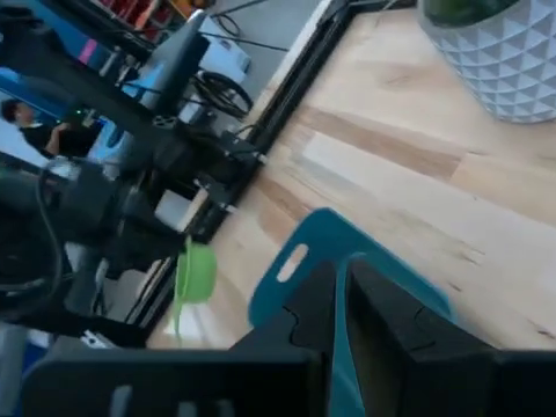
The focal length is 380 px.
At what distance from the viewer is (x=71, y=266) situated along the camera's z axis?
1.220ft

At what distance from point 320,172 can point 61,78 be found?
1.253ft

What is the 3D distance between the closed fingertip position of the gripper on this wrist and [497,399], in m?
0.07

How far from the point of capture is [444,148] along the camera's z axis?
393 mm

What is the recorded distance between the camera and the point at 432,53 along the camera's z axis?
47.2 cm

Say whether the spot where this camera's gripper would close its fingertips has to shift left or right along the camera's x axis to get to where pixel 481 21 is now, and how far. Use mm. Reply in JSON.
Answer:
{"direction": "right", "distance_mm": 126}

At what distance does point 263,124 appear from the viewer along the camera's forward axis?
2.356ft

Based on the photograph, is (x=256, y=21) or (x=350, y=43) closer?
(x=350, y=43)

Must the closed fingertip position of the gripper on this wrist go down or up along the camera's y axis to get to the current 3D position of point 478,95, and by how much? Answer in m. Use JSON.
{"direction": "up", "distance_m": 0.125}

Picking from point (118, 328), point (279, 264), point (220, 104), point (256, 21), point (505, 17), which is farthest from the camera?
point (256, 21)

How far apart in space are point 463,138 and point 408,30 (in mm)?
242

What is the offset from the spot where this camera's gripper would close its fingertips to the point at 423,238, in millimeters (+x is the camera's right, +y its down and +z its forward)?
(127, 10, 257)

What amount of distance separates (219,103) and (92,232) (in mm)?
1326

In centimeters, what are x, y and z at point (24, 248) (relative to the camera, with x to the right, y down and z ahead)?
(-23.0, 3.7, 35.7)

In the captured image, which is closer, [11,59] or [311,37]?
[11,59]

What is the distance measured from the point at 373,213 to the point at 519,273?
0.17 m

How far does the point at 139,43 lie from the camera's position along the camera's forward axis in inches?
53.73

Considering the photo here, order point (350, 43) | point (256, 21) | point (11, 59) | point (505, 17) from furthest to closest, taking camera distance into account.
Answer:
point (256, 21) → point (350, 43) → point (11, 59) → point (505, 17)

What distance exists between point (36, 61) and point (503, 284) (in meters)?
0.61

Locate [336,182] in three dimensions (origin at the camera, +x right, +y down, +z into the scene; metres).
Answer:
(0.080, -0.035, 0.508)

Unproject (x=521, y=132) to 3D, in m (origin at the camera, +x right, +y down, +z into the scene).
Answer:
(0.227, -0.071, 0.332)

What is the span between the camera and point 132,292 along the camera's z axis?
83.2 centimetres

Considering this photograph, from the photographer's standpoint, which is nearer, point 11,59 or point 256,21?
point 11,59

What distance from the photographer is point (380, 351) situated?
0.263ft

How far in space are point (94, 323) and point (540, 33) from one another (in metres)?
0.75

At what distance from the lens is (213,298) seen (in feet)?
2.03

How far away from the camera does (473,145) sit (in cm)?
36.7
